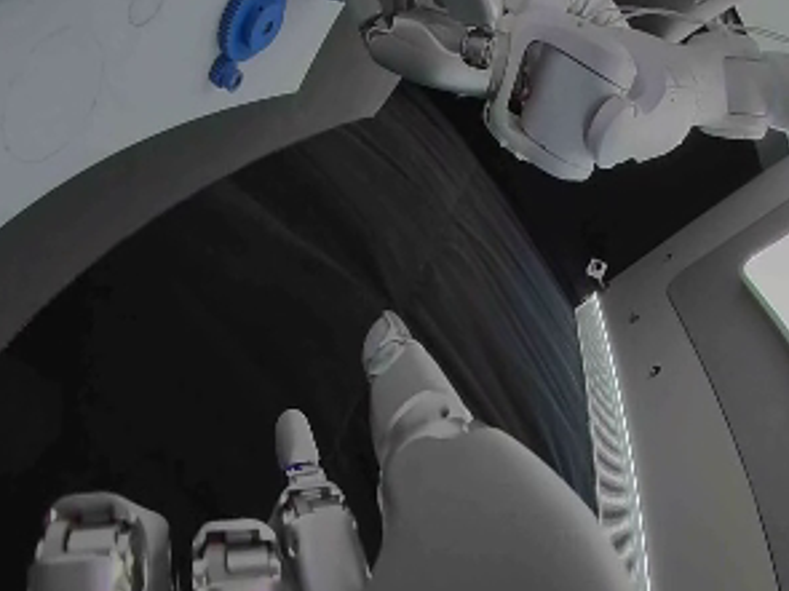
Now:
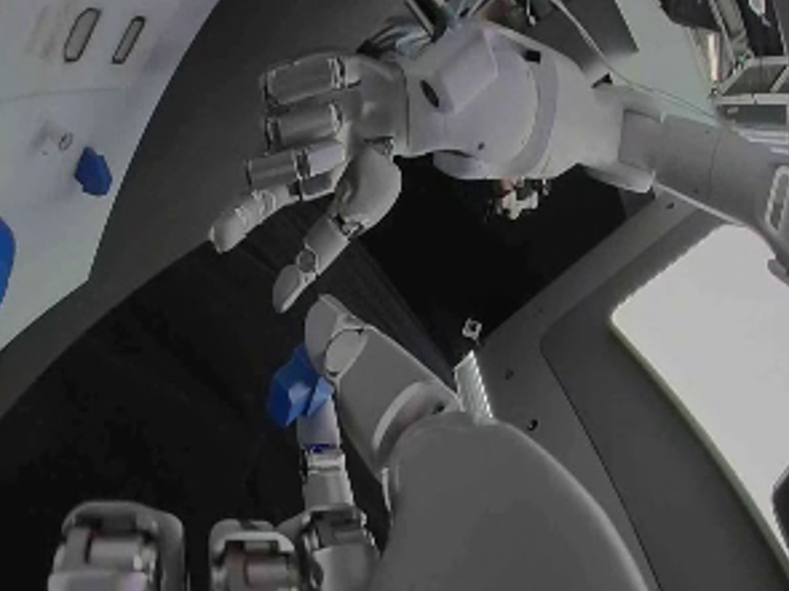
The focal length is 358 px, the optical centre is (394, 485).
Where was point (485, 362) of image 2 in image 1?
[609, 305]
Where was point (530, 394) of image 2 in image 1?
[655, 339]
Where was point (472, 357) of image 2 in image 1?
[595, 298]
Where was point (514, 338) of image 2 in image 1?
[642, 282]
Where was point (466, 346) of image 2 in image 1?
[590, 286]
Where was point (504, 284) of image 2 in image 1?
[633, 226]
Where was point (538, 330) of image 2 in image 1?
[667, 276]
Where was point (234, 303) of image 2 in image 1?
[375, 201]
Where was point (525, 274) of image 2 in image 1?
[655, 217]
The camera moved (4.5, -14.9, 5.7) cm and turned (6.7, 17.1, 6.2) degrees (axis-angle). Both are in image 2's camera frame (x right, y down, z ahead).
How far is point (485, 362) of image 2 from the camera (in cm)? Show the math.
In image 1: (609, 305)
Lens distortion: too large to triangulate
Depth ≈ 274.8 cm
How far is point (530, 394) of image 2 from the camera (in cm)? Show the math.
In image 1: (655, 339)
Lens distortion: too large to triangulate
Depth ≈ 221.9 cm
